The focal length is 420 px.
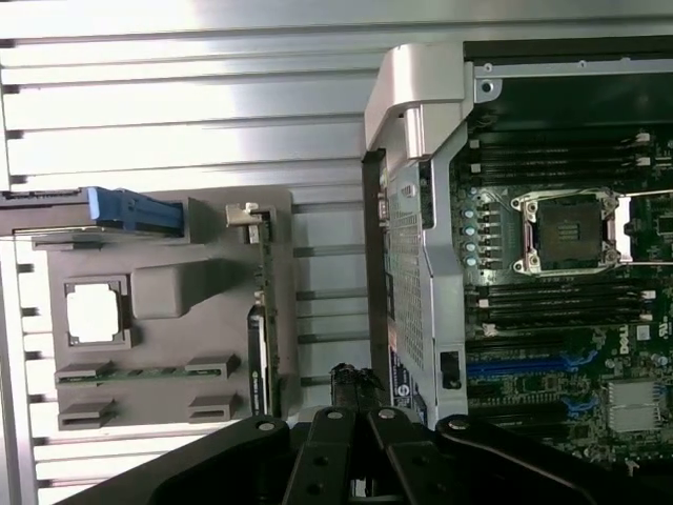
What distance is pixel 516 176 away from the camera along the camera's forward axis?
0.361 m

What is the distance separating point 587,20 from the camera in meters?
0.374

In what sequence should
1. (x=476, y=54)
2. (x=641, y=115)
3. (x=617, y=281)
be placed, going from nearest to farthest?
(x=476, y=54) < (x=641, y=115) < (x=617, y=281)

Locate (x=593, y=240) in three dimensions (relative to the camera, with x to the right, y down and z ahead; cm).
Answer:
(22.9, -1.5, 36.4)

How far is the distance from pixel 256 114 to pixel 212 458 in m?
0.337

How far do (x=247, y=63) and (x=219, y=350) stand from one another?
0.260m

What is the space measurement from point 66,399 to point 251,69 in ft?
1.114

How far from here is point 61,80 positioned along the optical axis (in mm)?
371

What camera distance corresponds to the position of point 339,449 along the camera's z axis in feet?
0.292

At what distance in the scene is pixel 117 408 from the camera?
36.9cm

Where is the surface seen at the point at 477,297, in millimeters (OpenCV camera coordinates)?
(123, 34, 357)

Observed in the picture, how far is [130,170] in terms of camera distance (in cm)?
37.3

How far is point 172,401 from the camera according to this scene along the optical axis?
1.211ft

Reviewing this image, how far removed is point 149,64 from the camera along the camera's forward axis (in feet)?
1.217

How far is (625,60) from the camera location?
0.213 metres

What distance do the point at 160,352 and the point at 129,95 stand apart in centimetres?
23.4

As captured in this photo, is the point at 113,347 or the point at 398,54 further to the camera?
the point at 113,347

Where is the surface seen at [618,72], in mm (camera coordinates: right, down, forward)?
(148, -97, 213)

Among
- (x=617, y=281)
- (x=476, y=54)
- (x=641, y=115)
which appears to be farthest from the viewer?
(x=617, y=281)

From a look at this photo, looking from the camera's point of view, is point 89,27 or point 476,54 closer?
point 476,54

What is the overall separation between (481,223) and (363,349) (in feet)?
0.508

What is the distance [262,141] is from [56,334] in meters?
0.252

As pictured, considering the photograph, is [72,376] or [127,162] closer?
[72,376]
